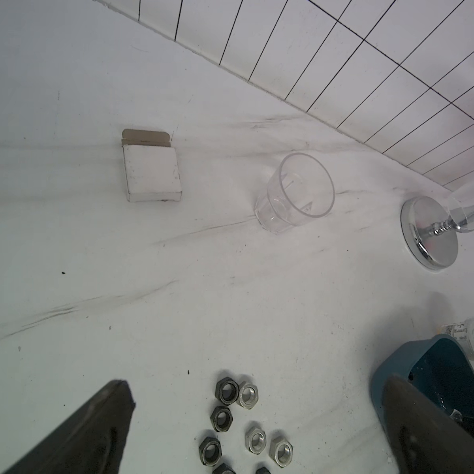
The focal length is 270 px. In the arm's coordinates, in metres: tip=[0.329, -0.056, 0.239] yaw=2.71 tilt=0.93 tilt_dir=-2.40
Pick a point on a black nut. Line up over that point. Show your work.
Black nut: pixel (221, 418)
Where the gripper would land: (151, 360)
Gap right in the picture ≈ 0.081 m
Gap up in the picture ≈ -0.057 m
Picture right, in the arm's axes = (cos(yaw), sin(yaw)) = (cos(2.71), sin(2.71)) = (-0.908, 0.418)
Picture up, in the arm's axes = (-sin(yaw), cos(yaw)) = (-0.418, -0.908)
Move = gap right × picture right + gap up × picture up = 0.081 × (-0.908, 0.418) + (-0.057) × (-0.418, -0.908) = (-0.050, 0.086) m
Goal = tip + move = (0.329, -0.056) + (-0.050, 0.086) = (0.279, 0.030) m
Distance to move = √((-0.050)² + 0.086²) = 0.099 m
Already lined up (within 0.02 m)? 0.099 ≥ 0.02, so no
